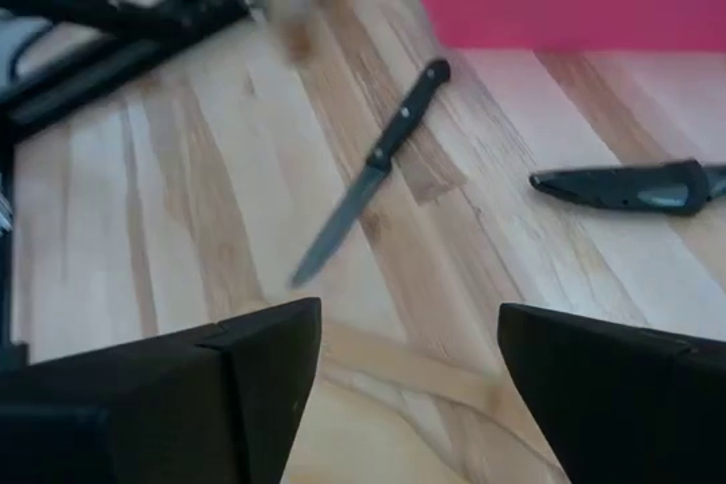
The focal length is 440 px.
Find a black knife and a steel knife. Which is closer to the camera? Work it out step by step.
Black knife: at (672, 187), depth: about 26.0 cm
Steel knife: at (369, 170), depth: about 33.9 cm
Compare the depths: 26.0 < 33.9
Closer to the camera: black knife
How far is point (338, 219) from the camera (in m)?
0.332
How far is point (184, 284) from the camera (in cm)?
35.2
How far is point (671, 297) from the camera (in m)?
0.252
